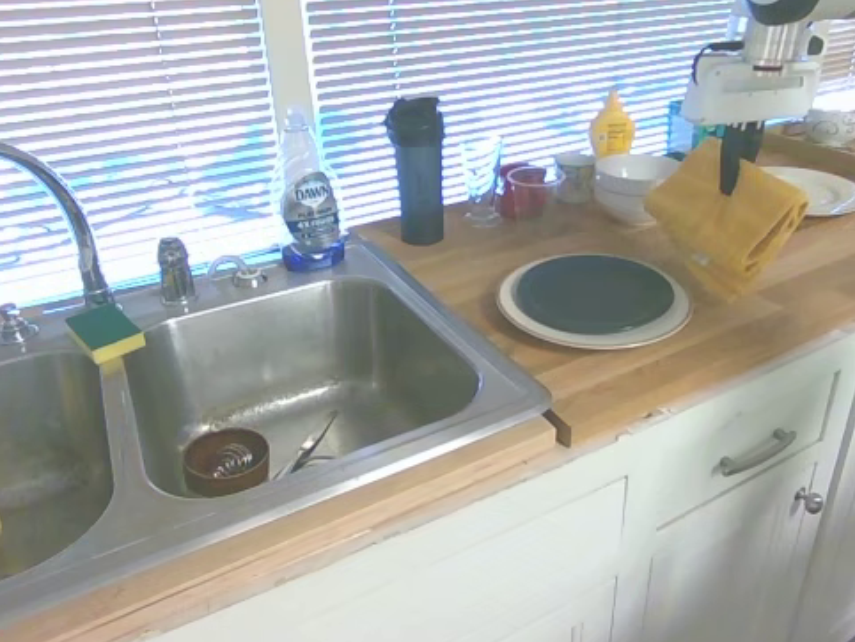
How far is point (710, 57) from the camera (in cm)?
83.4
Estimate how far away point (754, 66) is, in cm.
85.3
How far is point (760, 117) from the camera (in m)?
0.890
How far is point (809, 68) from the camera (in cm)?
88.4
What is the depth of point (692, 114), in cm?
84.9
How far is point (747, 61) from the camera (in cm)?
84.6
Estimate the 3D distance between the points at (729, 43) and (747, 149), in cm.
14.4
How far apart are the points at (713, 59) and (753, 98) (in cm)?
7.9
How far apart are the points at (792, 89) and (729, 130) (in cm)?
9.2
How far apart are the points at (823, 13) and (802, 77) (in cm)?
18.4
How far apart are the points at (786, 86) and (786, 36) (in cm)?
8.6
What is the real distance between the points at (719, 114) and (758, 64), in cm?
7.3
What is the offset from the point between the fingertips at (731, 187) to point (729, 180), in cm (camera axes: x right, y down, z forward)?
-0.7, -0.8, -1.1
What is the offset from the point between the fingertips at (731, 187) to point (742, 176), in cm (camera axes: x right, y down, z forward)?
0.8, -1.2, -1.5
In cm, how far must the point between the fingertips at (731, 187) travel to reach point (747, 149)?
5.5
